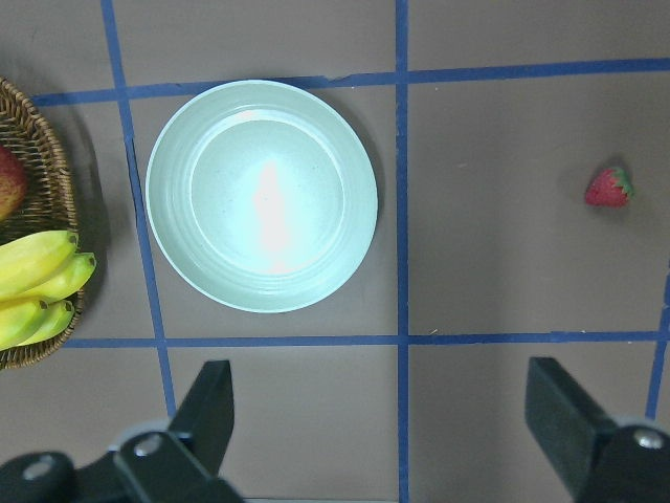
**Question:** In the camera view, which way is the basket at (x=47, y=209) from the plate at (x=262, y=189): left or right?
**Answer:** left

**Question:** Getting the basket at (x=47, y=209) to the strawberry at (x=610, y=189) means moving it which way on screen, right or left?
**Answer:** right

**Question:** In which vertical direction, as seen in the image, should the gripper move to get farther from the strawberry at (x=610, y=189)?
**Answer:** down

